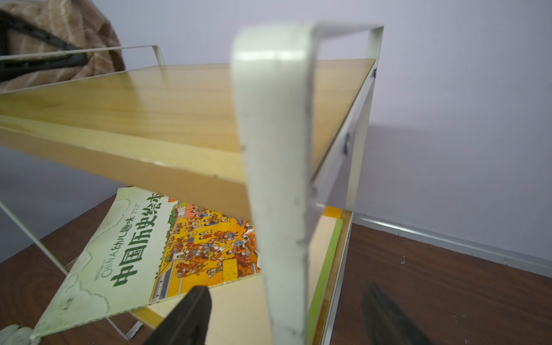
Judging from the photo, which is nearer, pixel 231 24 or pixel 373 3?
pixel 373 3

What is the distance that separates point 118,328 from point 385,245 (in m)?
0.517

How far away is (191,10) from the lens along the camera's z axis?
427mm

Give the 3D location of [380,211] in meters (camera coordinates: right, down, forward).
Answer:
(0.234, 0.081, 0.473)

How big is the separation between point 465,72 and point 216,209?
40.5cm

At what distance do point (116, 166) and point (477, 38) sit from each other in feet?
1.397

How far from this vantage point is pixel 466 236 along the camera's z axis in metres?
0.419

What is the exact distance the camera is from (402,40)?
31.6 centimetres

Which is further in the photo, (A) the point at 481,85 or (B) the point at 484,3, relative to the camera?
(A) the point at 481,85

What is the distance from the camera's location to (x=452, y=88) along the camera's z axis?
31.9cm

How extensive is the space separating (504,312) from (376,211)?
0.750 feet

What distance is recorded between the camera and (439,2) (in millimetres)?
283

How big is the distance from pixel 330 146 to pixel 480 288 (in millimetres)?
485

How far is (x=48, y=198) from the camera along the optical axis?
56.6cm

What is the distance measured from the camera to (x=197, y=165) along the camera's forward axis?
0.215ft

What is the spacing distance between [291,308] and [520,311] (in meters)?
0.486

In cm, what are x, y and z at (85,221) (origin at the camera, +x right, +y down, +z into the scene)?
(-55.5, 13.2, 60.0)

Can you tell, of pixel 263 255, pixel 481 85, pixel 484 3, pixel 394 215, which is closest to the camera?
pixel 263 255

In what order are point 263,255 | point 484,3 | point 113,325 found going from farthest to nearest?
point 113,325
point 484,3
point 263,255

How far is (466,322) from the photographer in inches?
12.81

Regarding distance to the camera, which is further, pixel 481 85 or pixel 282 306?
pixel 481 85

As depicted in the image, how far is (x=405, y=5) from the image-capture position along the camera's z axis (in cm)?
29.8

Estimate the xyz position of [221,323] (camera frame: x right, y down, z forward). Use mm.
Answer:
(-52, 134, 200)
